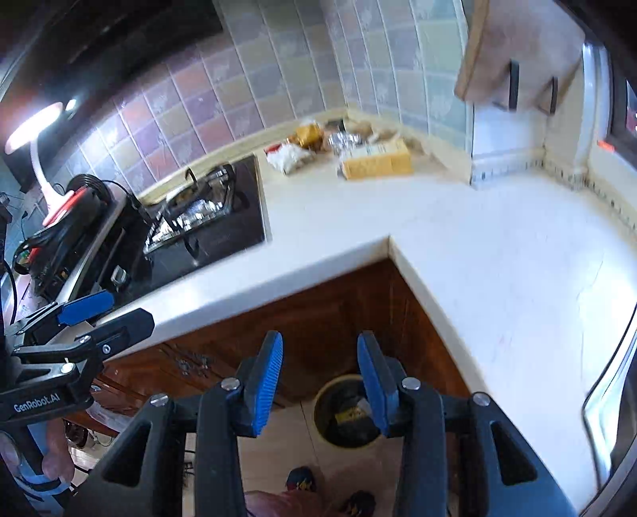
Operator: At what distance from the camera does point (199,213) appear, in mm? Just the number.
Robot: 422
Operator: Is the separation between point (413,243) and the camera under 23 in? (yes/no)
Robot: yes
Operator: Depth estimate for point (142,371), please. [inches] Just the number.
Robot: 15.6
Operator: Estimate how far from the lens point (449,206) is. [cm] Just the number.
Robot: 30.0
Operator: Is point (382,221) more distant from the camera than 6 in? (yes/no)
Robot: yes
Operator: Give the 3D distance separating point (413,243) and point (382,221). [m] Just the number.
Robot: 0.056
